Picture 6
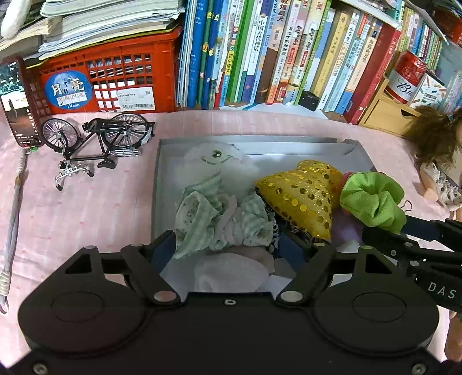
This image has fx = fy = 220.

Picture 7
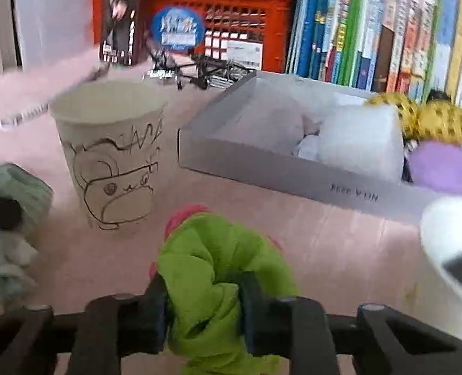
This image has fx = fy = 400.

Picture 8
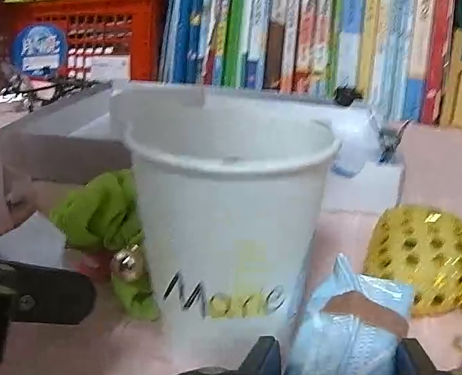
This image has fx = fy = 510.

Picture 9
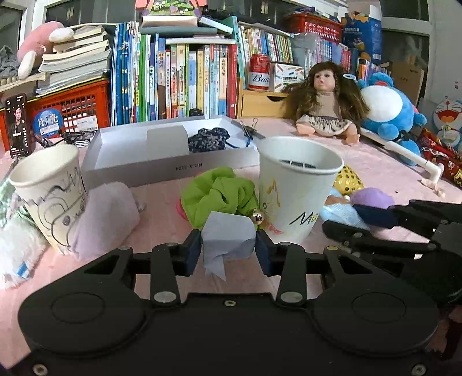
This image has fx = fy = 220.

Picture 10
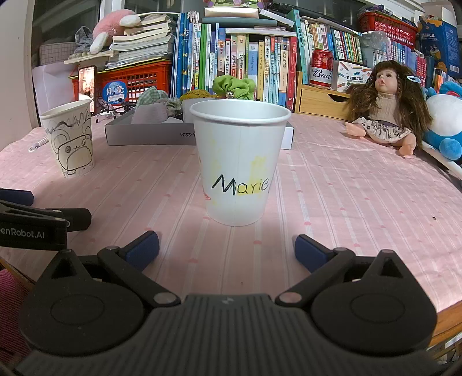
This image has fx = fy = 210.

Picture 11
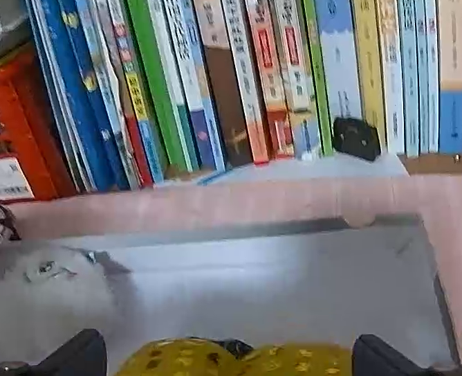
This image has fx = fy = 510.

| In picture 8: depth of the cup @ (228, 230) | 15.4 centimeters. |
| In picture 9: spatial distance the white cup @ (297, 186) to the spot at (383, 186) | 28.2 centimeters. |
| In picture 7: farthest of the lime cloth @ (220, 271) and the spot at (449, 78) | The spot at (449, 78). |
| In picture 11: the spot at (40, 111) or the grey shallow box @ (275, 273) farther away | The spot at (40, 111). |
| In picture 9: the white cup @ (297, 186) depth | 15.7 centimeters. |
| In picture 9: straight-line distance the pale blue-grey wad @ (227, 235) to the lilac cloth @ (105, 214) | 10.6 centimeters. |
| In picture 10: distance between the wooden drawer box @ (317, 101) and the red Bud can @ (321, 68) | 10.0 centimeters. |
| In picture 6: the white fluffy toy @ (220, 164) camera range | 22.4 centimeters. |
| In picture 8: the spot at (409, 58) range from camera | 61.1 centimeters. |
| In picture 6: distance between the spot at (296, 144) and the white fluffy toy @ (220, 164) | 12.6 centimeters. |
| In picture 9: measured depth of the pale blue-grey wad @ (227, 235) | 14.4 centimeters. |
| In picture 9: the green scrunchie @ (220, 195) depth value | 18.5 centimeters. |
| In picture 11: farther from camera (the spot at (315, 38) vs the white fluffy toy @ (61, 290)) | The spot at (315, 38). |
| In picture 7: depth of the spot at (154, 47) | 56.3 centimeters. |
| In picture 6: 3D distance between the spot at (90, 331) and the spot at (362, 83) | 48.9 centimeters. |
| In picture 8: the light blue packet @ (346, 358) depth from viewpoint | 12.7 centimeters. |
